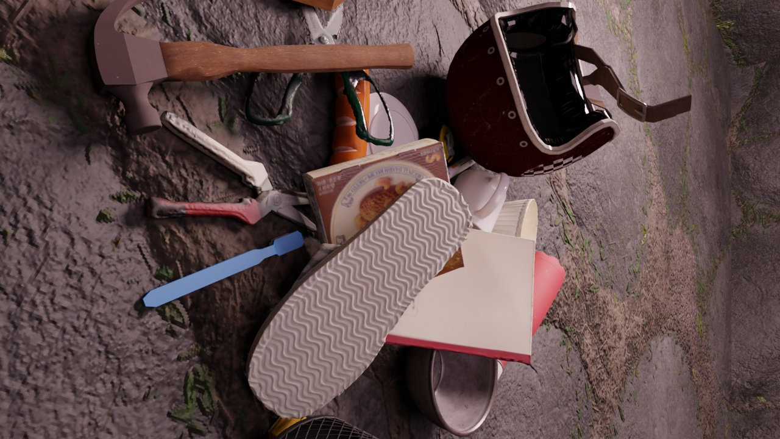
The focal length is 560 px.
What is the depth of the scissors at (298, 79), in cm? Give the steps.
Edge pixels: (245, 108), (388, 108)
Actual size across the line of sight ≈ 14.7 cm
Size in pixels = 388 - 245 = 143 px
Distance from the camera = focal length × actual size / size in pixels = 560 × 14.7 / 143 = 57.6 cm
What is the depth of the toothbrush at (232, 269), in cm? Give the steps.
Edge pixels: (143, 302), (302, 236)
Actual size across the line of sight ≈ 15.6 cm
Size in pixels = √((302 - 143)² + (302 - 236)²) = 172 px
Distance from the camera = focal length × actual size / size in pixels = 560 × 15.6 / 172 = 50.8 cm
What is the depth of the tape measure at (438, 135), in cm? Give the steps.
Edge pixels: (421, 128), (452, 160)
Actual size across the line of sight ≈ 6.0 cm
Size in pixels = √((452 - 421)² + (160 - 128)²) = 45 px
Distance from the camera = focal length × actual size / size in pixels = 560 × 6.0 / 45 = 74.7 cm
